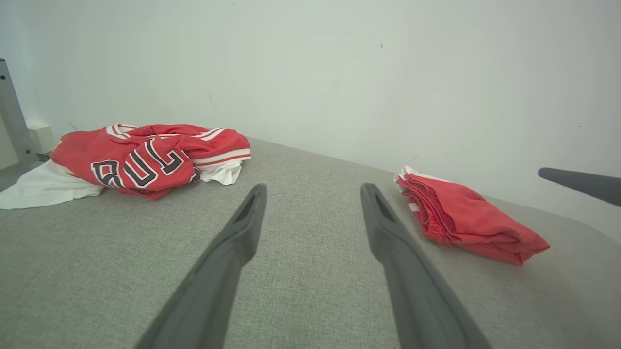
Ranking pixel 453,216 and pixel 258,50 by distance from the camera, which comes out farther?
pixel 258,50

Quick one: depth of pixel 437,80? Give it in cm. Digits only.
57.6

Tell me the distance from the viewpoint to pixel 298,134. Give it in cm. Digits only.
66.7

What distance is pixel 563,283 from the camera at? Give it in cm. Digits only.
29.7

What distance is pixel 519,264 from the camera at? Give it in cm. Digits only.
30.4

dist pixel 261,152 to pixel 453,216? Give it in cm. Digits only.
32.9

